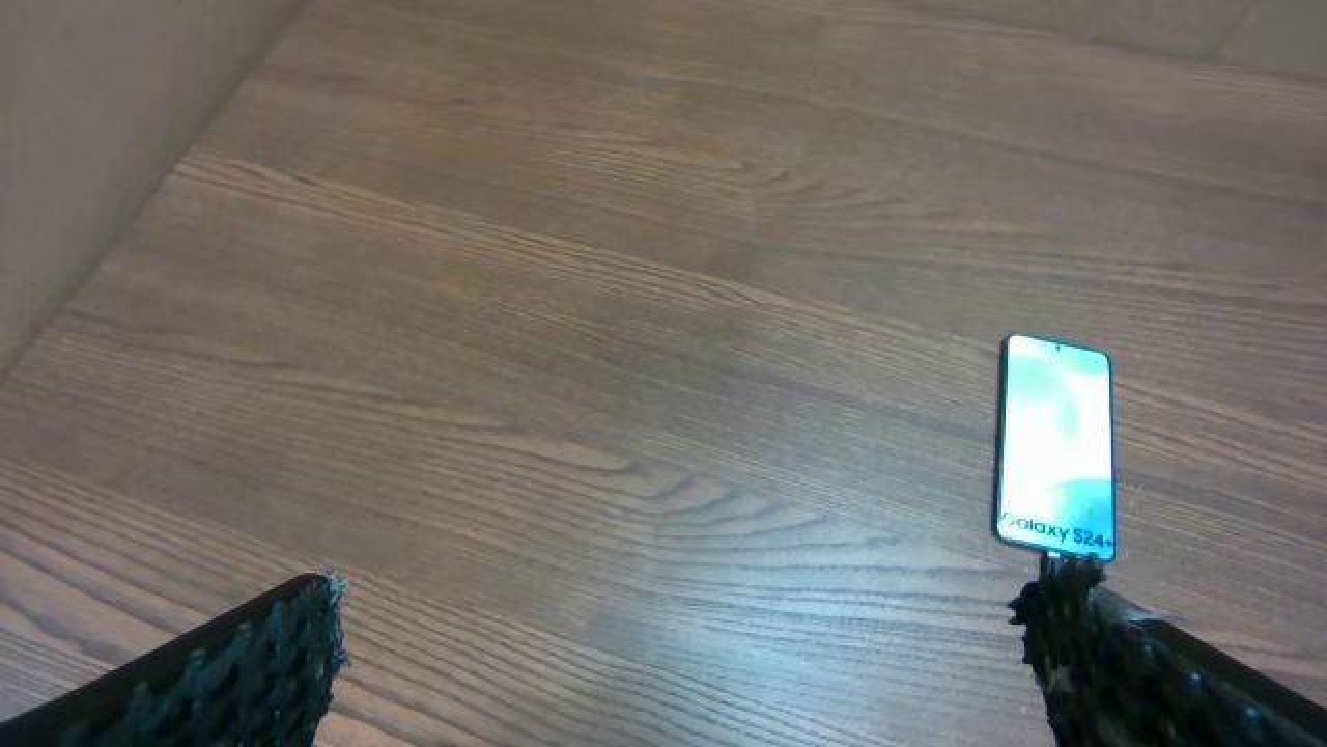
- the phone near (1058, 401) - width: 3.1 in
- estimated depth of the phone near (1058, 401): 18.8 in
